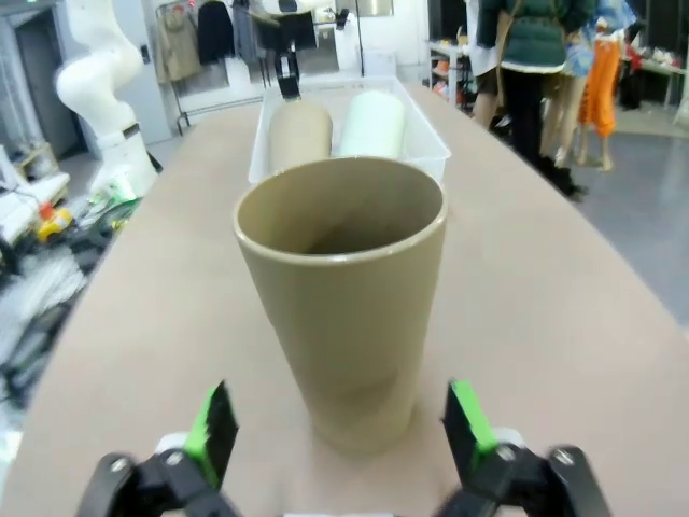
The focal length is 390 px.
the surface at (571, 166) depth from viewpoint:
2.37m
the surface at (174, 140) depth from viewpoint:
3.56m
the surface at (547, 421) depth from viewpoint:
0.22m
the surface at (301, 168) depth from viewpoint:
0.18m
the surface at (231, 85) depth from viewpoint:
3.66m
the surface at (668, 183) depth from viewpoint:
2.15m
